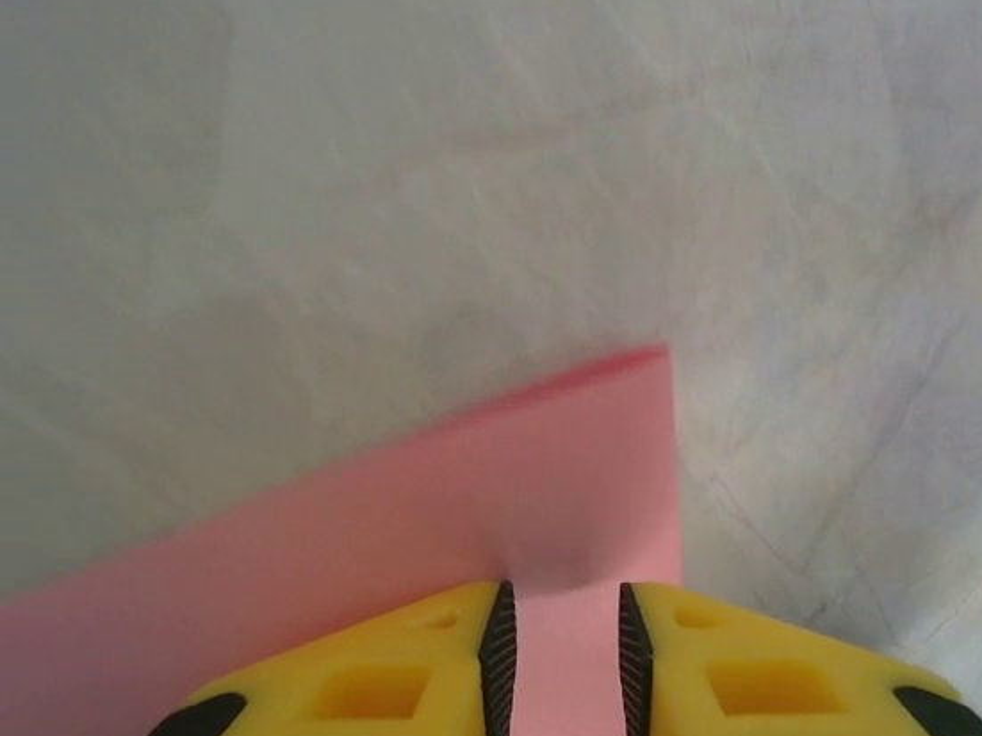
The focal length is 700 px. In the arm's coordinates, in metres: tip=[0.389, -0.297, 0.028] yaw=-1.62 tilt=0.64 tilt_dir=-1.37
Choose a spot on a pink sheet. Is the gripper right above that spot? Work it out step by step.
Pink sheet: pixel (544, 490)
Where the gripper would land: (539, 592)
Error right in the image ≈ 0.001 m
Error up in the image ≈ 0.015 m
Image right, in the arm's axes = (cos(yaw), sin(yaw)) = (cos(-1.62), sin(-1.62)) = (-0.049, -0.999)
Image up, in the arm's axes = (-sin(yaw), cos(yaw)) = (0.999, -0.049)
Move = error right * image right + error up * image up = 0.001 * (-0.049, -0.999) + 0.015 * (0.999, -0.049) = (0.015, -0.002) m
New position = tip + move = (0.389, -0.297) + (0.015, -0.002) = (0.404, -0.299) m
Length of the move = sqrt(0.015^2 + (-0.002)^2) = 0.015 m
Lined up (within 0.02 m)? 0.015 < 0.02, so yes
